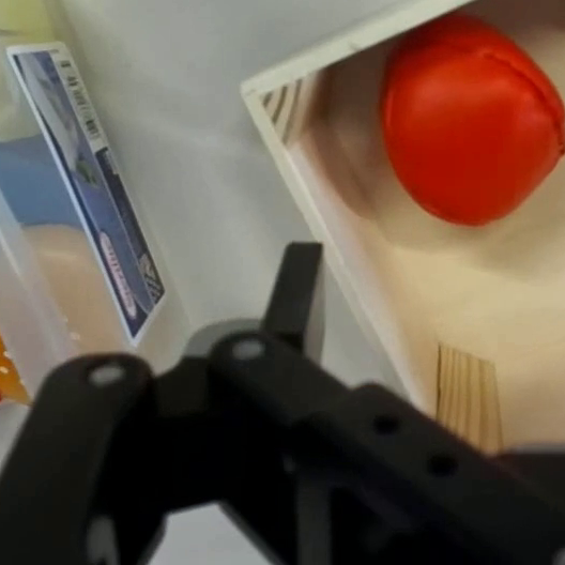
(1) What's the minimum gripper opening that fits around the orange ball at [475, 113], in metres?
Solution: around 0.054 metres
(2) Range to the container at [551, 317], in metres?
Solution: around 0.271 metres
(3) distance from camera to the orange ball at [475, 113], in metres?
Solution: around 0.206 metres
